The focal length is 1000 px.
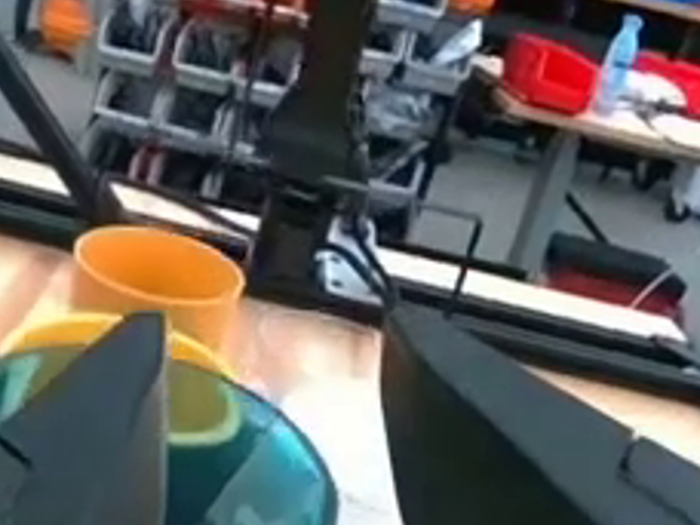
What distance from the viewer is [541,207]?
9.336 feet

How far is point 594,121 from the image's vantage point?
2.42m

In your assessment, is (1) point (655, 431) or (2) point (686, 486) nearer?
(2) point (686, 486)

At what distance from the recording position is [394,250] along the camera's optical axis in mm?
988

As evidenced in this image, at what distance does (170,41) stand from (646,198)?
323.4cm

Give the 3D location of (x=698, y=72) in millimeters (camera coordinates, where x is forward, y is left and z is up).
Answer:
(2749, -893, 505)

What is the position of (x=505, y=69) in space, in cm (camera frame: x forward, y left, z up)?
(253.1, -37.2, 48.4)

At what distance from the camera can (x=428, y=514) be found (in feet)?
0.31

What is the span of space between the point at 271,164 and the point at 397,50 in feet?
5.34

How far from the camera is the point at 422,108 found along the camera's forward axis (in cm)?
240.3

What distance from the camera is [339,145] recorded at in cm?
74.4

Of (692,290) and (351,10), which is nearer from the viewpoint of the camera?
(351,10)

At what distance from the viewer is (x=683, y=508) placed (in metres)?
0.07

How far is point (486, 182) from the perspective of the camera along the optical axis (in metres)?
4.27

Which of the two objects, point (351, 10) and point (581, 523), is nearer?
point (581, 523)

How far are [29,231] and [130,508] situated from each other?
0.73m

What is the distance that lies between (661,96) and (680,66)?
0.18m
